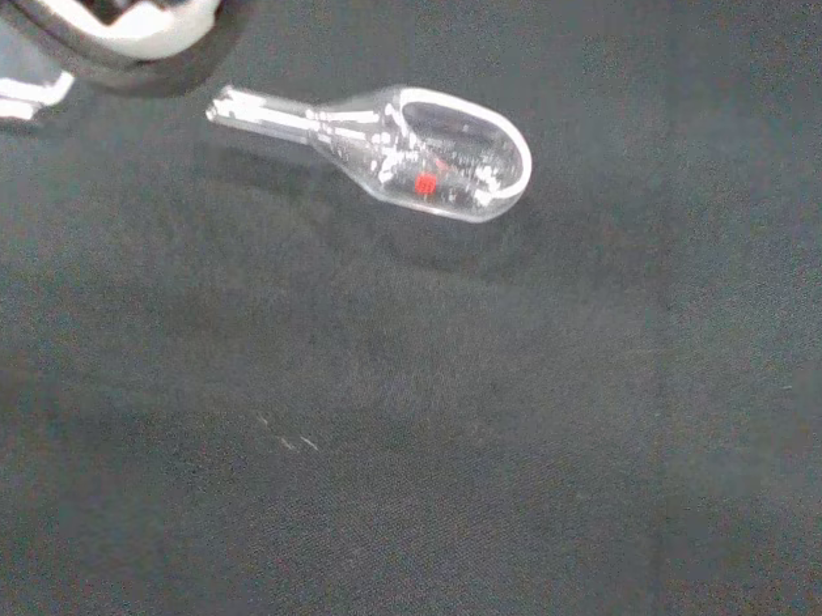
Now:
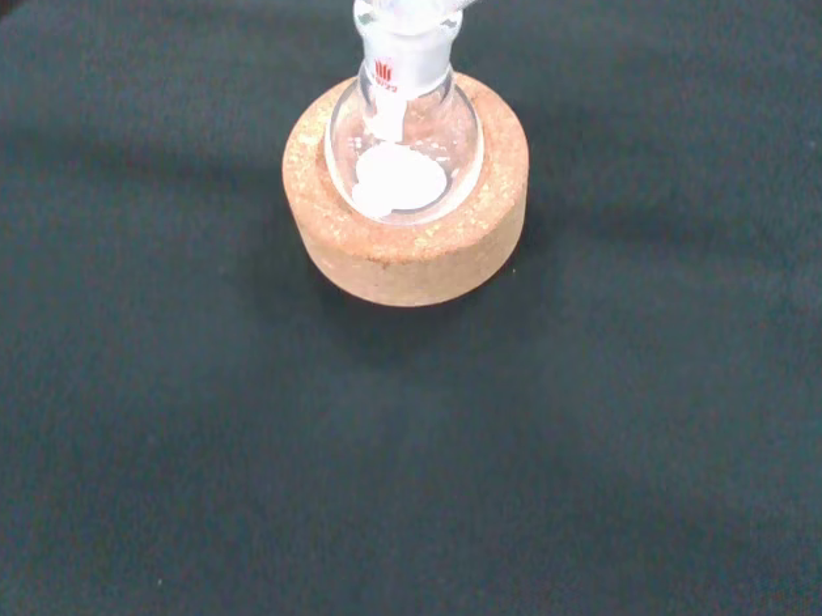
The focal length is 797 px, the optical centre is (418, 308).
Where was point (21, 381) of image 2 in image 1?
out of view
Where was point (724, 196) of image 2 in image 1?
[117, 501]
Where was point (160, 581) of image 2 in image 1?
out of view
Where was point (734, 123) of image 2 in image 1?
[168, 389]
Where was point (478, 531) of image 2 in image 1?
out of view
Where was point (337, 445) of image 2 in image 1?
out of view
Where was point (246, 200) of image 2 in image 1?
out of view
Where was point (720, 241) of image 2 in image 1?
[88, 573]
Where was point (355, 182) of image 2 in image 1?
out of view
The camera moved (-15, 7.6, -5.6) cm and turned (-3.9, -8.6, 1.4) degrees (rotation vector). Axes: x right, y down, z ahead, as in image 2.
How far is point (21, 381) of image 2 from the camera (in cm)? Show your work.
In image 1: out of view, so can't triangulate
Depth by eye ≈ 25.8 cm
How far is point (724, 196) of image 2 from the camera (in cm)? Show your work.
In image 1: (117, 501)
Lens distortion: small
Corrected for the turn = (117, 501) rotated by (3.9, 8.6, -1.4) degrees = (254, 443)
Disparity in x = 254 - 724 = -470 px
Pixels from centre = 254 - 418 = -164 px
Depth = (focal length × move right - pixels from centre × move ahead) / disparity = (797 × (-15) - (-164) × (-5.6)) / (-470) = (-11955 - 918.4) / (-470) = -12873.4 / (-470) = 27.4 cm
